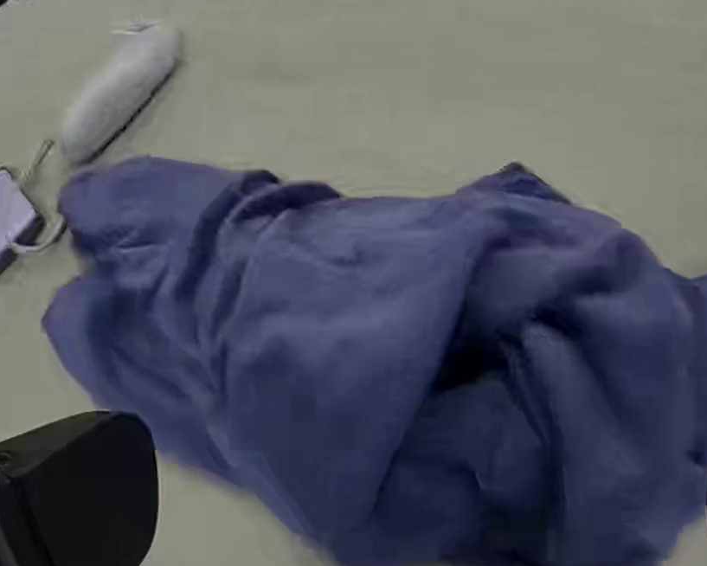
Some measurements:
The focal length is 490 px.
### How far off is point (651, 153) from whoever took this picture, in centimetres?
~26.3 cm

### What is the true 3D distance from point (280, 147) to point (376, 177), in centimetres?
~6.6 cm

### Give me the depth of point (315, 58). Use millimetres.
~334 mm

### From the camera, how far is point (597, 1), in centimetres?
~34.6 cm

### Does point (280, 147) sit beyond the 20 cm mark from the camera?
Yes

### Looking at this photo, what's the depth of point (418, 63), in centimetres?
~32.0 cm

